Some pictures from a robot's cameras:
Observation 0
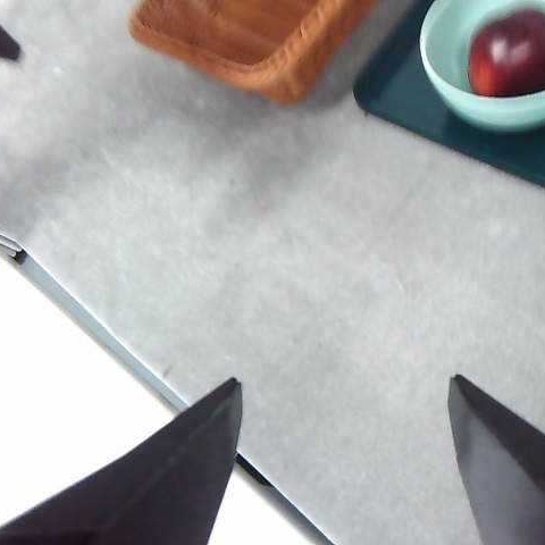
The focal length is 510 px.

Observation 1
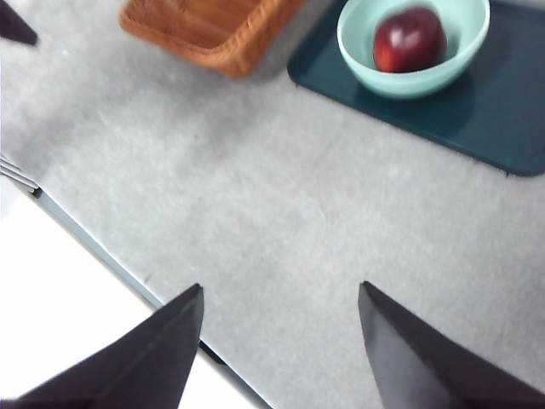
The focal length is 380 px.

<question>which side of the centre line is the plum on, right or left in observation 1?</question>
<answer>Right</answer>
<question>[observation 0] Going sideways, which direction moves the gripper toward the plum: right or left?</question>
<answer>Right</answer>
